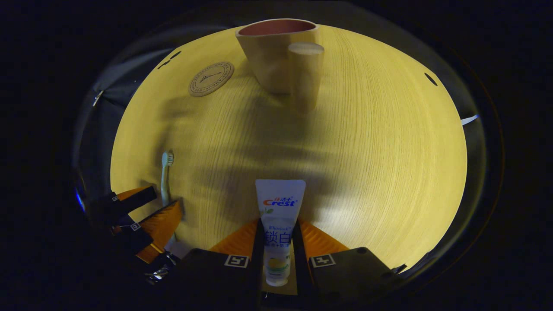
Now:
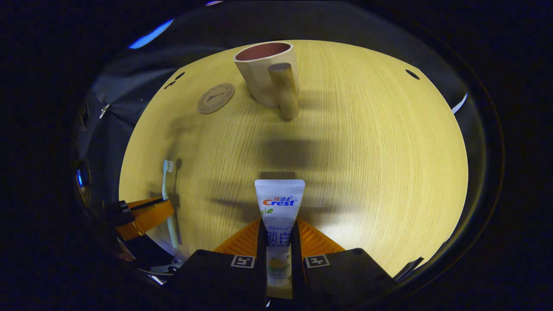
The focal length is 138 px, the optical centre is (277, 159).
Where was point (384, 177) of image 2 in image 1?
[393, 188]
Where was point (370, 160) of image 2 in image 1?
[383, 169]
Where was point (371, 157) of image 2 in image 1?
[385, 165]
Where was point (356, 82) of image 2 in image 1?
[377, 76]
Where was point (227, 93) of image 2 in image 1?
[225, 73]
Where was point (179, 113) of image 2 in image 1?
[170, 95]
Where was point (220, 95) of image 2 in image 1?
[215, 75]
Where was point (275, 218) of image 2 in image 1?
moved
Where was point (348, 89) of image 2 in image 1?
[368, 82]
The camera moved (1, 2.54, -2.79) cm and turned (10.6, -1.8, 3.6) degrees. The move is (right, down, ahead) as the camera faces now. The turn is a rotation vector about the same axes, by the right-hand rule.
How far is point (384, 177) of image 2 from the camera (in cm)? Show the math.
In image 1: (393, 188)
Lens distortion: too large to triangulate
Depth by eye ~ 13.2 cm
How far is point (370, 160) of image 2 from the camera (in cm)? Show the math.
In image 1: (383, 169)
Lens distortion: too large to triangulate
Depth by eye ~ 14.2 cm
